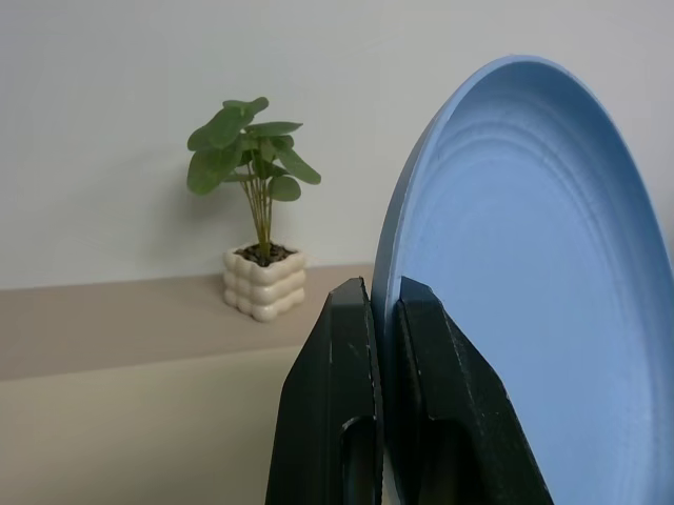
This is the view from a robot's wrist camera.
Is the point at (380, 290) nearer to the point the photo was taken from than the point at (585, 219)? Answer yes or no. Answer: yes
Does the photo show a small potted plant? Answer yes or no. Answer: yes
